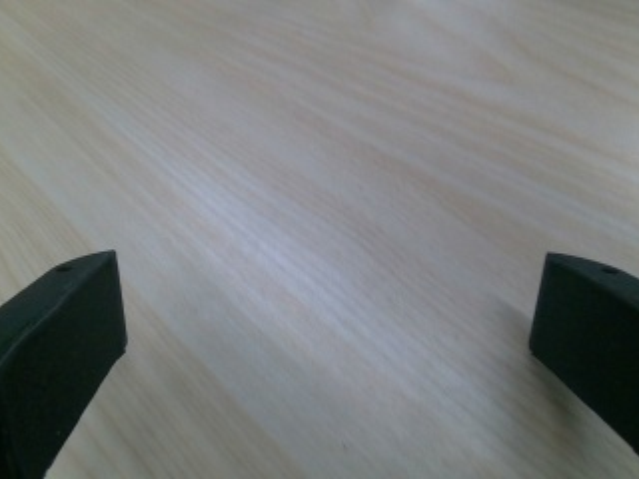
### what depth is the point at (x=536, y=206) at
The point at (x=536, y=206) lies at roughly 156 mm from the camera.

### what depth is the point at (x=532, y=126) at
The point at (x=532, y=126) lies at roughly 175 mm from the camera.

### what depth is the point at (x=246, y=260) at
The point at (x=246, y=260) lies at roughly 151 mm from the camera.

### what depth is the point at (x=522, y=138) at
The point at (x=522, y=138) lies at roughly 172 mm from the camera.

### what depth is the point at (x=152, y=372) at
The point at (x=152, y=372) lies at roughly 131 mm from the camera.

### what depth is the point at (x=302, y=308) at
The point at (x=302, y=308) lies at roughly 141 mm from the camera.

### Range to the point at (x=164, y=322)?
The point at (x=164, y=322) sits 140 mm from the camera.

